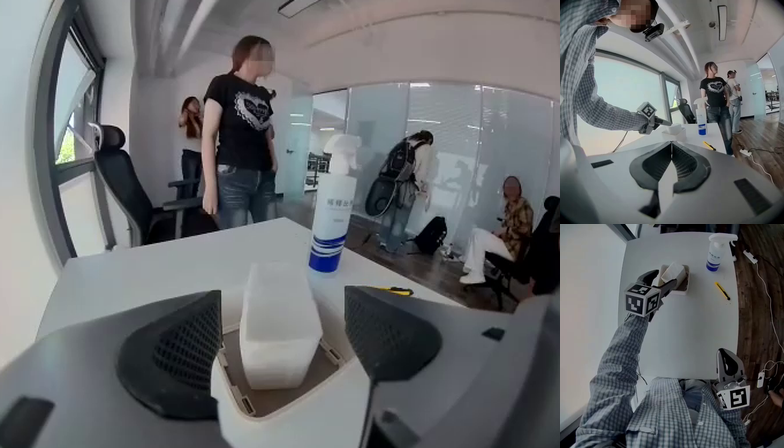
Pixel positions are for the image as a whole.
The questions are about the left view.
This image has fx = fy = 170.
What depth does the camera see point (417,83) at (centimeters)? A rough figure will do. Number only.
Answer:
163
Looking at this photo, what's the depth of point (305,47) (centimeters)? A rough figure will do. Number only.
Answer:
258
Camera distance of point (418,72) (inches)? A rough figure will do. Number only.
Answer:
60
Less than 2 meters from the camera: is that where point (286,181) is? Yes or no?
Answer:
no
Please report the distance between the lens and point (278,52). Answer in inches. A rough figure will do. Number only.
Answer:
93
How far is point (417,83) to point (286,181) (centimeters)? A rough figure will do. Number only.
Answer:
286
